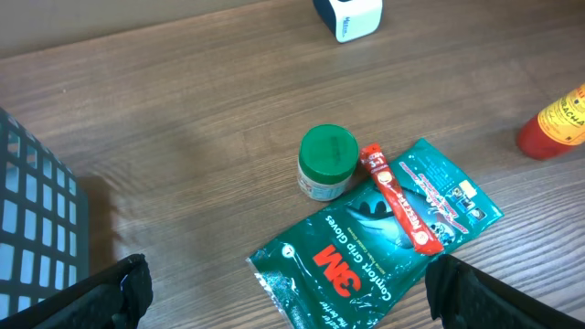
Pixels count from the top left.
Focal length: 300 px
Q: When the wrist drifts left in the image from above the green lid, is it going away from or toward the bottle near (551, 135)?
A: Away from.
Q: If the photo is flipped horizontally, on which side of the bottle near (551, 135) would the green lid appear: right or left?
A: Right.
Q: Using screen coordinates where y increases downward, is the dy needed to move a cursor from the green pouch to the green lid negative or positive?
A: Negative.
